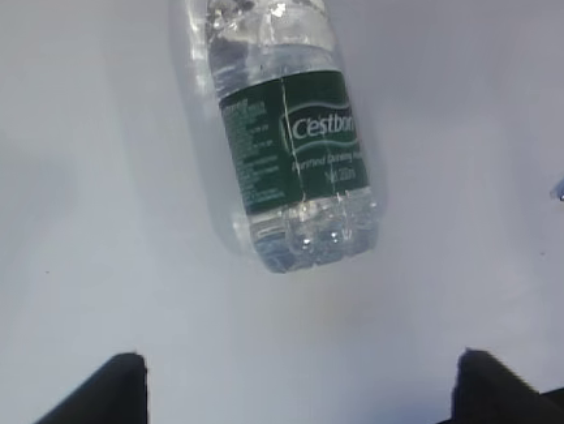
**I need the actual distance from the point at [207, 102] to the point at [353, 20], not the on-screen one. [cm] Don't use digits.**
Nine centimetres

**Along the viewing direction, how far away is the point at [244, 231]? [cm] Don't use digits.**
Thirty-three centimetres

**The point at [38, 72] is how far from the camera? [cm] Don't use digits.**
Thirty-two centimetres

**Tell me if the point at [128, 128] is nearer to the camera than 51 centimetres. (Y/N)**
Y

**What is the depth value of the point at [249, 282]? [cm] Don't use digits.**
Thirty-three centimetres

**What distance is there between the point at [128, 128] and the point at [203, 415]? [cm] Don't use digits.**
Fifteen centimetres

**how far apart the point at [249, 282] and the point at [38, 72]
[cm] Don't use digits.**
Fifteen centimetres

**How far does the point at [353, 20] lie from the point of view of this shot? [cm] Don't use digits.**
Thirty-three centimetres

